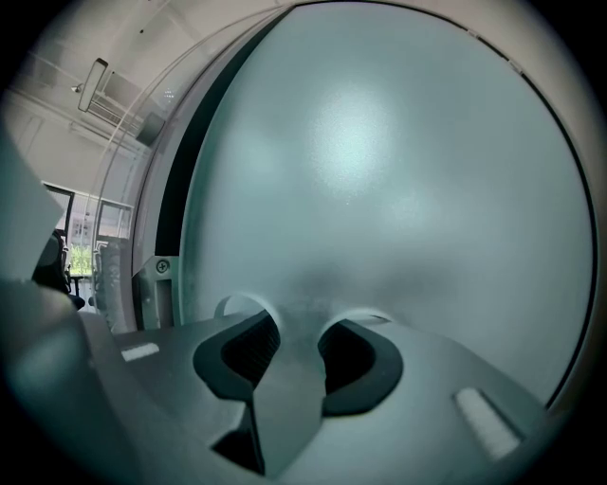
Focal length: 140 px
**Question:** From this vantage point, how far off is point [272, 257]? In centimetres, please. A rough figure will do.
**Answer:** 10 centimeters.

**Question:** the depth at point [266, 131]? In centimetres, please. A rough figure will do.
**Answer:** 11 centimeters.

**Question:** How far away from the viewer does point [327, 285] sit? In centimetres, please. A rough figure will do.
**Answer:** 10 centimeters.

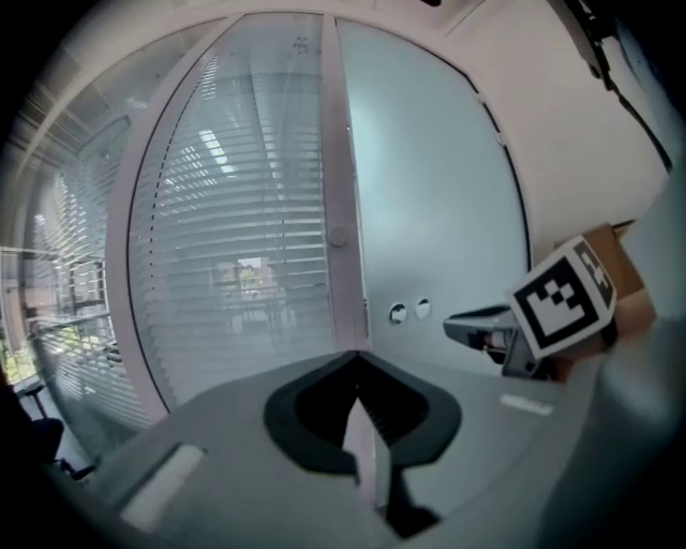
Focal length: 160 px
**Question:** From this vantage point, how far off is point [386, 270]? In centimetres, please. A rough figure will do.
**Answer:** 29 centimeters.

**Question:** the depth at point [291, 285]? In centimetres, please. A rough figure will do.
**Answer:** 23 centimeters.

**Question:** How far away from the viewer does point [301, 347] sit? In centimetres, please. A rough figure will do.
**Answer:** 23 centimeters.

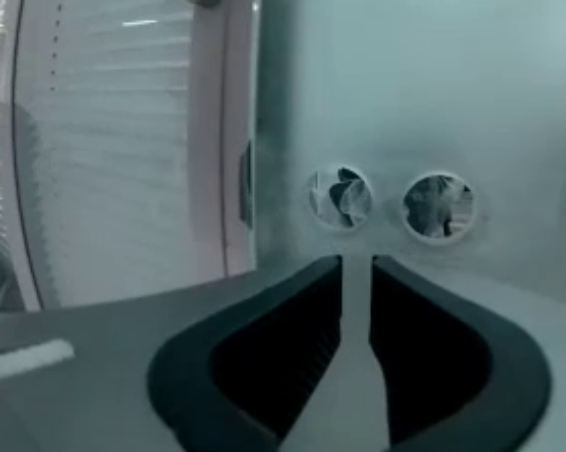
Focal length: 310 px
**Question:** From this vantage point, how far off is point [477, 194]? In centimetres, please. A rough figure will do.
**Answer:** 17 centimeters.

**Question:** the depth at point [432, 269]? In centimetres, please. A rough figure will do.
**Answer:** 19 centimeters.

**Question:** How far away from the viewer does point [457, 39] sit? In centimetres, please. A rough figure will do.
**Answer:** 14 centimeters.

